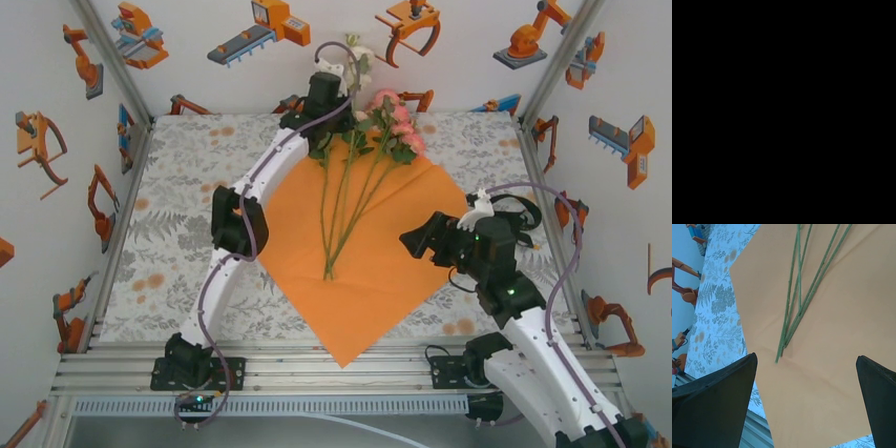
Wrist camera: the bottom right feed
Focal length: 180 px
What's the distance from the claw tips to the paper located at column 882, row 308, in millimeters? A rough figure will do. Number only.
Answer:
184
